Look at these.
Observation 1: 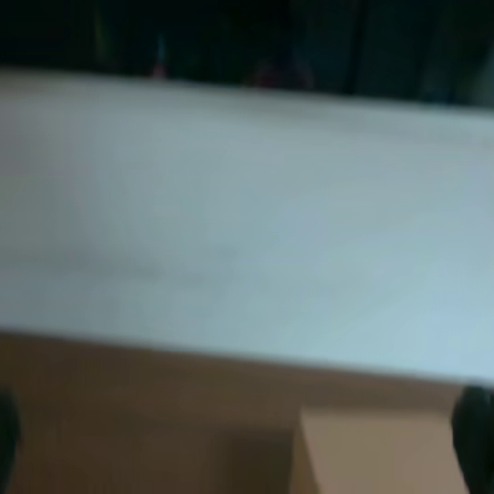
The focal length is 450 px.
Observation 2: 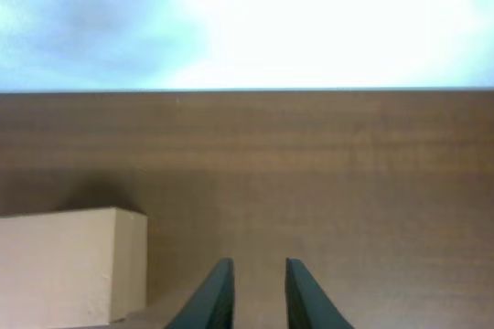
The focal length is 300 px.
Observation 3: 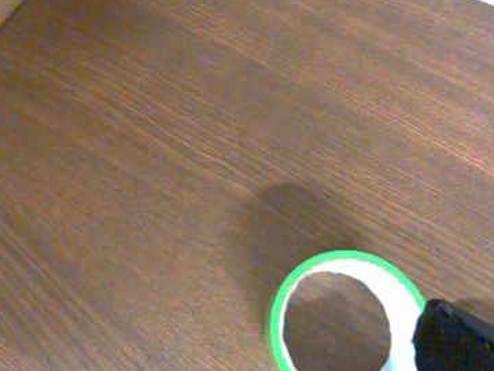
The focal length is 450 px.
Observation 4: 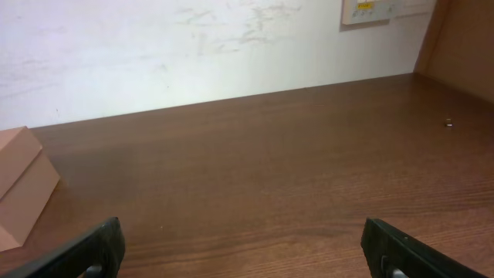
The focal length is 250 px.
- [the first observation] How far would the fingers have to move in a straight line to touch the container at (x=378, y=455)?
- around 0.334m
